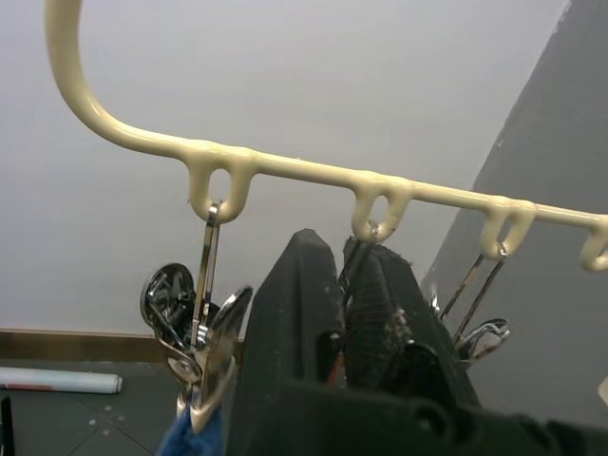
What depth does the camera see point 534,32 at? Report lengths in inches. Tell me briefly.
Close to 25.3 inches.

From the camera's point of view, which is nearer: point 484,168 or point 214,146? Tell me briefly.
point 214,146

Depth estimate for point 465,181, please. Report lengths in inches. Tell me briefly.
Roughly 30.1 inches.

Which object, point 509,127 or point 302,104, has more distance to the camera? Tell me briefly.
Point 509,127, I'd say.

